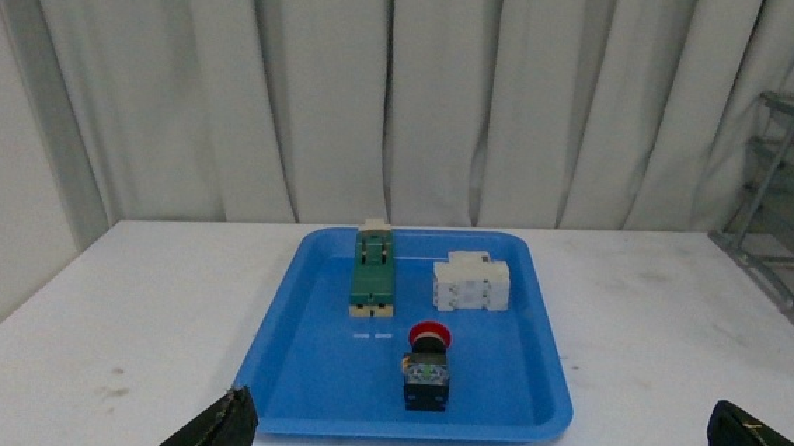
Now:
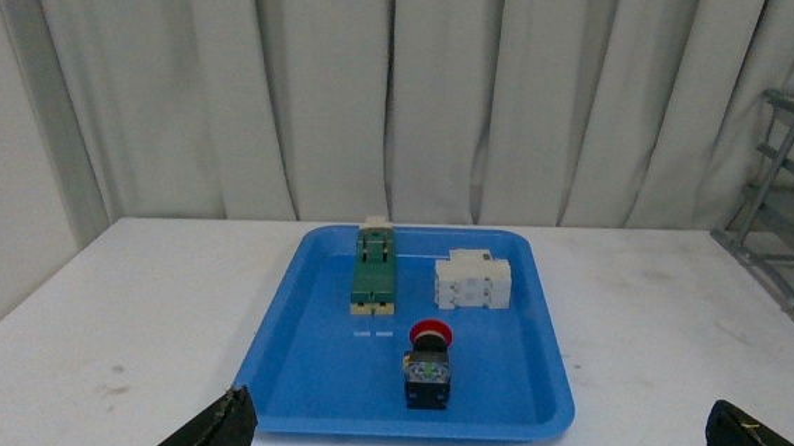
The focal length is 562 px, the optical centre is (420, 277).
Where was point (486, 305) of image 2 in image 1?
[484, 306]
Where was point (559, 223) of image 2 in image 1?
[557, 225]
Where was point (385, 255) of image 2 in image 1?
[383, 258]
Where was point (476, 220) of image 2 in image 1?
[474, 223]
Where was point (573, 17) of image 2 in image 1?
[570, 20]
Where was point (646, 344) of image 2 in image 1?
[644, 345]
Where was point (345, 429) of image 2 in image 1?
[344, 431]
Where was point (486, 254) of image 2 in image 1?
[484, 256]
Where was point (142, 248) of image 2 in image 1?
[141, 251]
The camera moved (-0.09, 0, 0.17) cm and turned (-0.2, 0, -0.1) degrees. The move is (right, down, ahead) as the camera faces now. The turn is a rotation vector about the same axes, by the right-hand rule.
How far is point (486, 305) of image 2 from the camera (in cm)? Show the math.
Match in image 1: (484, 306)
Lens distortion: small
Corrected for the turn = (484, 306) rotated by (0.2, 0, 0.1) degrees = (484, 304)
Shift in x = 484 - 486 = -2 px, too small to triangulate
Depth ~ 59.9 cm
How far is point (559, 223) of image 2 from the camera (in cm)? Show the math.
Match in image 1: (557, 225)
Lens distortion: small
Corrected for the turn = (557, 225) rotated by (0.2, 0, 0.1) degrees = (557, 223)
Shift in x = 557 - 559 = -2 px, too small to triangulate
Depth ~ 75.1 cm
